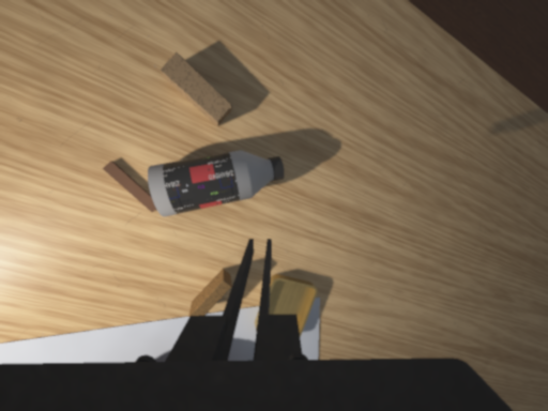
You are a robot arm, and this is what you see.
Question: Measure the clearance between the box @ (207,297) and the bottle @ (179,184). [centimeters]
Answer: 9.3

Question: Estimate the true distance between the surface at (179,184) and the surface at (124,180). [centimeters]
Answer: 8.6

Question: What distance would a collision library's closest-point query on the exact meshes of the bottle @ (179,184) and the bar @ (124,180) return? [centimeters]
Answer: 0.8

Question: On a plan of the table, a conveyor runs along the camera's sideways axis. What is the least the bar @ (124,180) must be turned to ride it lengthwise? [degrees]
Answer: 48

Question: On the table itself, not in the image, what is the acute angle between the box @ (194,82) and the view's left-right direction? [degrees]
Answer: 41

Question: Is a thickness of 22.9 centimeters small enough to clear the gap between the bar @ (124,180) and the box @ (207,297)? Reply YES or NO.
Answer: NO

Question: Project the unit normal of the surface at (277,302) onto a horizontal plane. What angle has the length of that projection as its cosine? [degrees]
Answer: 90

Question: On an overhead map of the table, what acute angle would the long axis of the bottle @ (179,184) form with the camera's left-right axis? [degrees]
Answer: 11

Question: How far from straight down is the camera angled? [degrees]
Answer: 16

